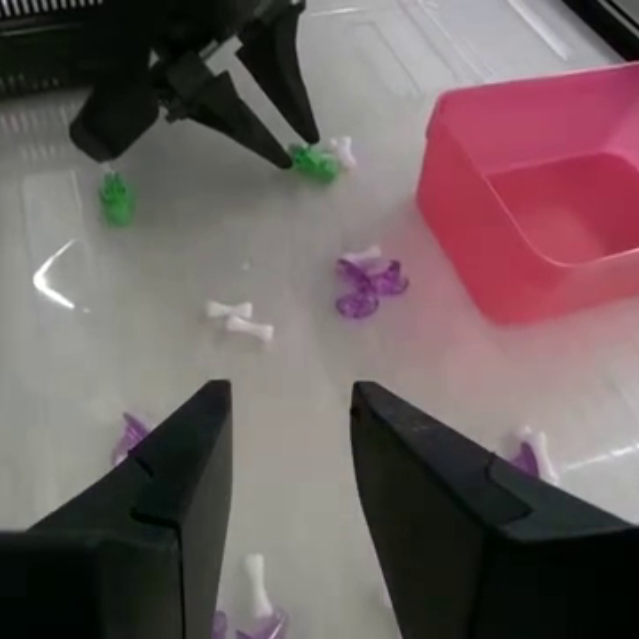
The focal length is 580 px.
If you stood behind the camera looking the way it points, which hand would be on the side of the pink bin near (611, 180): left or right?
Right.
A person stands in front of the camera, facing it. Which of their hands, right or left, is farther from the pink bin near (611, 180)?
Right.
